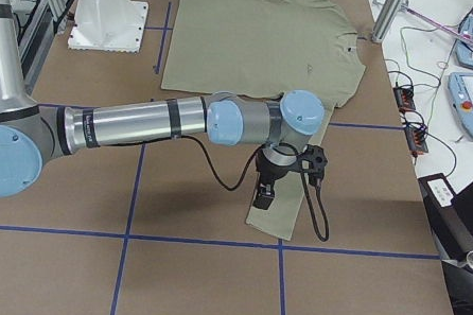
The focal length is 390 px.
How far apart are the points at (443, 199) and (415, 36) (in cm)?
79.4
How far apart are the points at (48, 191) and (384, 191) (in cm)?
94.1
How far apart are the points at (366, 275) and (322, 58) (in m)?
0.741
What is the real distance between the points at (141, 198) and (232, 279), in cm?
32.4
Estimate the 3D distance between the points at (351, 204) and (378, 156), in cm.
18.5
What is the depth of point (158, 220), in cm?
104.9
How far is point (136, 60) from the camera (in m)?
1.386
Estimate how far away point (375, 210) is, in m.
1.064
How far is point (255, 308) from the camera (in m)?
0.924
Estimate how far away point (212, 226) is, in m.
1.038
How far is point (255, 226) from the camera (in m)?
1.033
